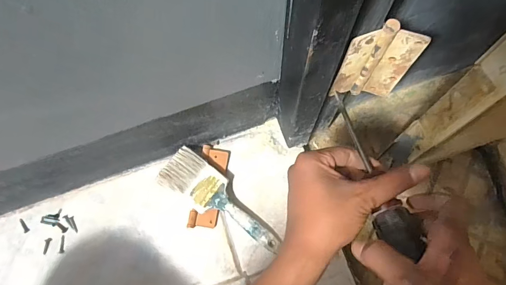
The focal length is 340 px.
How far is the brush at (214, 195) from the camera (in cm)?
48.9
